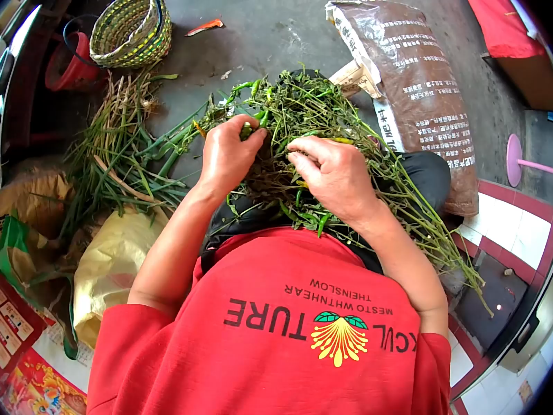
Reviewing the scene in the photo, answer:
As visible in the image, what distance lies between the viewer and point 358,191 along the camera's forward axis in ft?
0.682

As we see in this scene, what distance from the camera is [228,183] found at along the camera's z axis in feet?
0.803

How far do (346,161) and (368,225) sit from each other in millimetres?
73

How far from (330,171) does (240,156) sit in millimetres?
105

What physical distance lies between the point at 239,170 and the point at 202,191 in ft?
0.167

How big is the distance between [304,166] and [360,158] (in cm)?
6.5

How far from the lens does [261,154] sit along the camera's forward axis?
30.4 cm

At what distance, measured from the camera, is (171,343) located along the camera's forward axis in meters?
0.130

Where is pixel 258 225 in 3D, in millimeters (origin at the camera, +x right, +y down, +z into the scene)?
(-29, 29, 342)

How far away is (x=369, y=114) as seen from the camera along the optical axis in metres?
0.738

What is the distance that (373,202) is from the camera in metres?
0.218

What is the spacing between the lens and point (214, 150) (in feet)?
0.782

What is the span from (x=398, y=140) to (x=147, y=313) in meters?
0.748

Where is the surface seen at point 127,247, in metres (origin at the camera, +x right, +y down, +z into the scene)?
(-0.475, 0.129, 0.551)

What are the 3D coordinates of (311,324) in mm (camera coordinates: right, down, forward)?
(33, 105, 170)

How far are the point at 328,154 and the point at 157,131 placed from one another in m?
0.753

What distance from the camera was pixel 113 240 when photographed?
542mm

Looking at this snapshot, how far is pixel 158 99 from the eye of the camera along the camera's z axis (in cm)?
65.5
